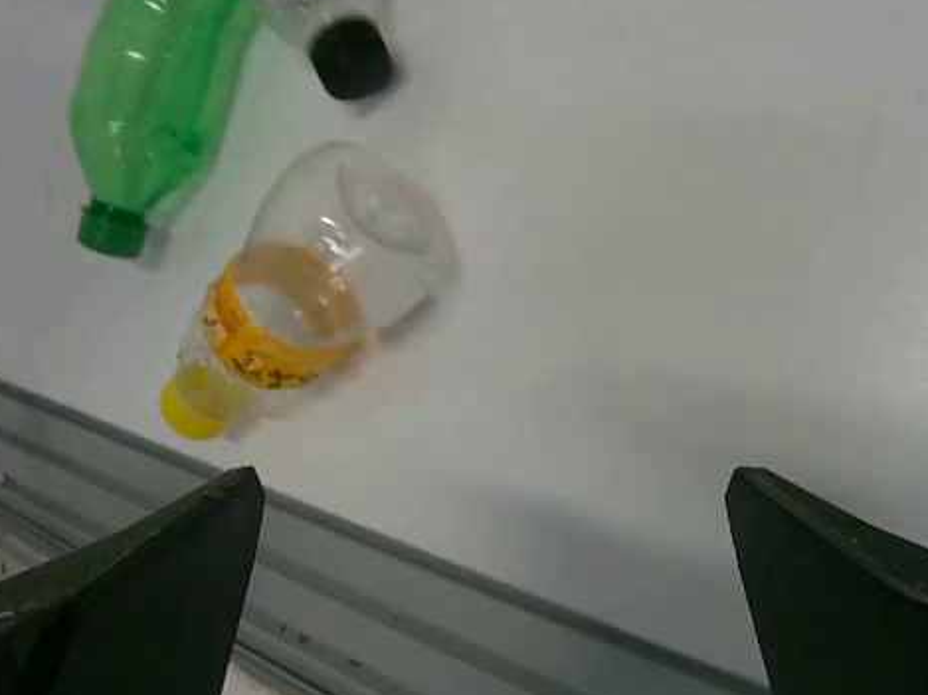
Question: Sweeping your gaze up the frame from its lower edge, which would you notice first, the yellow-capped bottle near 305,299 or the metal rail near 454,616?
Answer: the metal rail

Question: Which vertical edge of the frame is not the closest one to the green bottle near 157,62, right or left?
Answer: right

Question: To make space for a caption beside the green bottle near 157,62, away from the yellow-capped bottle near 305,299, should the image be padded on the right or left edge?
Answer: left

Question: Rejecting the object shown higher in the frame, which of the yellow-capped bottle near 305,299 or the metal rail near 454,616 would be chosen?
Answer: the metal rail

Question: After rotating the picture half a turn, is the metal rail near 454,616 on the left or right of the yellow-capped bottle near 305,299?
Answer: left

